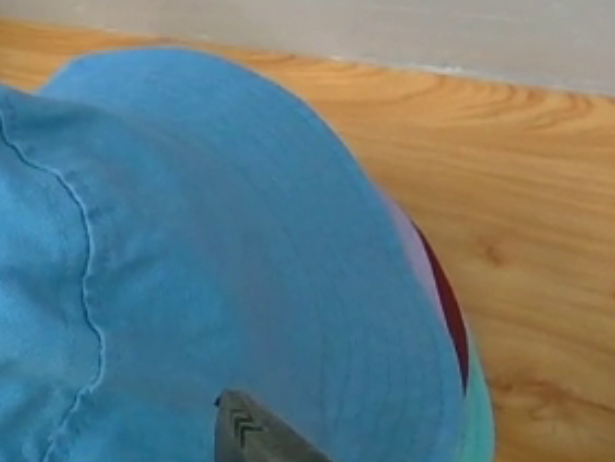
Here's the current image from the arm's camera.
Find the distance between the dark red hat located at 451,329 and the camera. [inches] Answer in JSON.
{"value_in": 12.8}
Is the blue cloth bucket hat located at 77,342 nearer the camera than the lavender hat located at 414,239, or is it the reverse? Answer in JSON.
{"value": "blue cloth bucket hat"}
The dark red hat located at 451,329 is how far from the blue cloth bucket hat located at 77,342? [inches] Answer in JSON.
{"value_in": 5.8}
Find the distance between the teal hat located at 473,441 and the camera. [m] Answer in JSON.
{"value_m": 0.325}
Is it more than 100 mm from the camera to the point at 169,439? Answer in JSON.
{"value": true}
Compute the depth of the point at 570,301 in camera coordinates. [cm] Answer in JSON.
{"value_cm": 44.8}
